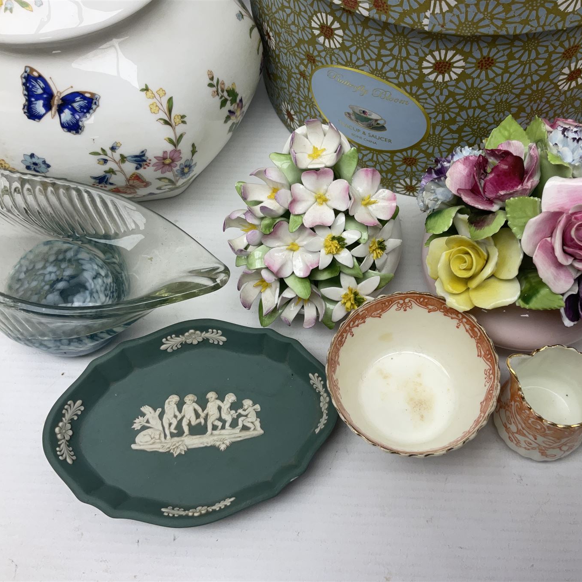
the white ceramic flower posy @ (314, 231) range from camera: 0.435 m
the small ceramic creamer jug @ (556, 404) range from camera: 0.442 m
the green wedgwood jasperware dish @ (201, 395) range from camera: 0.468 m
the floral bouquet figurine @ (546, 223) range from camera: 0.380 m
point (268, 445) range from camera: 0.452 m
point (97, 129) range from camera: 0.437 m
